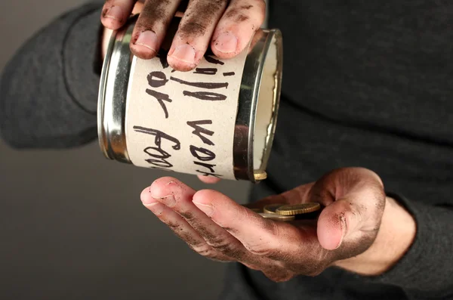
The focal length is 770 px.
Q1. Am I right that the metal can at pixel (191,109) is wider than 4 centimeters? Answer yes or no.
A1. Yes.

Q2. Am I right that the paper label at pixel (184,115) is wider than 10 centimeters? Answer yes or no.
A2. No.

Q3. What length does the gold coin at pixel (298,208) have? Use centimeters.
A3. 2.5 centimeters.

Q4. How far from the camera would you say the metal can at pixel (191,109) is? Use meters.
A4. 0.422 meters.

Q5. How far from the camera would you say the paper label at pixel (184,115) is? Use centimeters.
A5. 42.3 centimeters.

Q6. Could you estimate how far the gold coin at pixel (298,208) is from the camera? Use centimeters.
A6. 44.0 centimeters.

